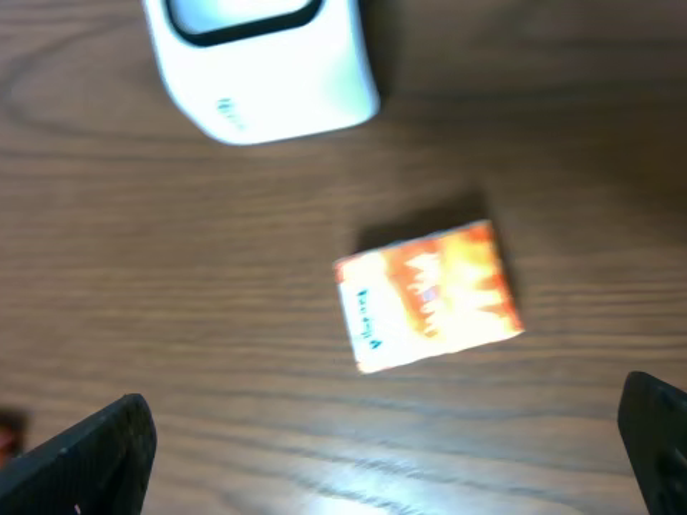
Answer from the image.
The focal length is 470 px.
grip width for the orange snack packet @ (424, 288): 5.1 centimeters
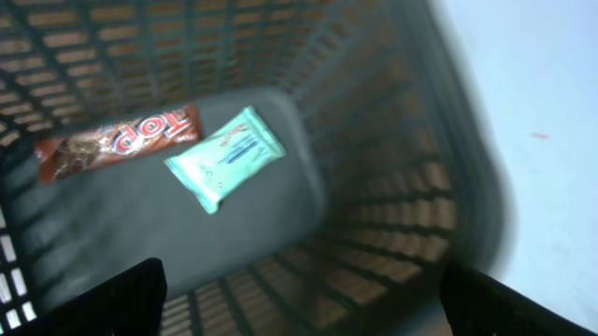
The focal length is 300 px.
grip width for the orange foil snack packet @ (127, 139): 4.4 centimeters
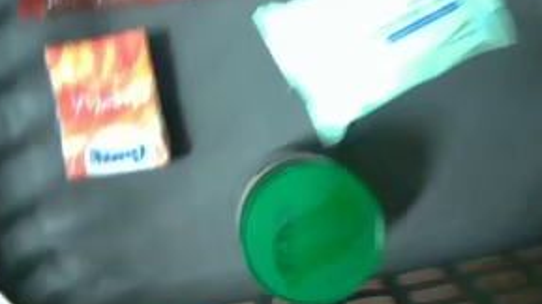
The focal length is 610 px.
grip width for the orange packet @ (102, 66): 5.1 centimeters
